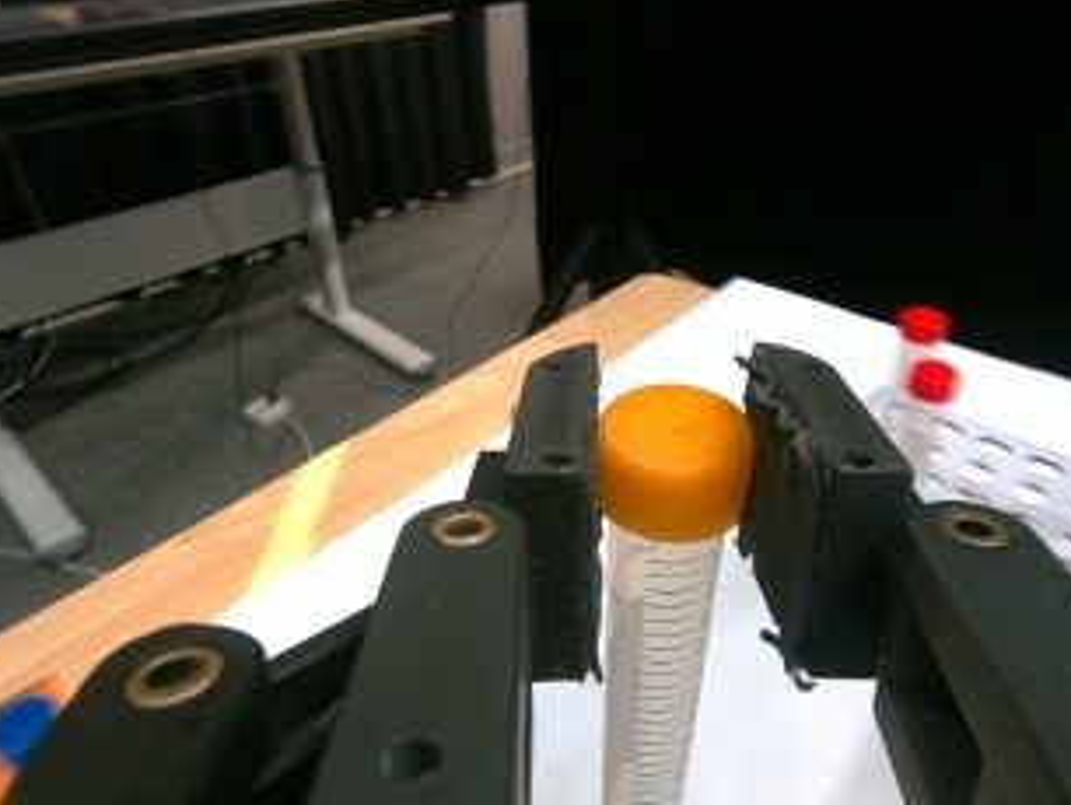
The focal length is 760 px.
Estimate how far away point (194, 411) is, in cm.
159.0
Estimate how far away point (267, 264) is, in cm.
219.1
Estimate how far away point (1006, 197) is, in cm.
92.6
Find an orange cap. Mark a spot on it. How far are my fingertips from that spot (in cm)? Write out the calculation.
Where the fingertips would meet: at (669, 399), depth ≈ 11.2 cm
Orange cap: at (670, 460), depth ≈ 8.5 cm
Ahead = object depth − fingertip depth = 8.5 − 11.2 = -2.7 cm
Right of the fingertips ≈ -0.2 cm
Down from the fingertips ≈ 0.6 cm
Total distance = √(ahead² + right² + down²) = √((-2.7)² + (-0.2)² + 0.6²) = 2.8 cm
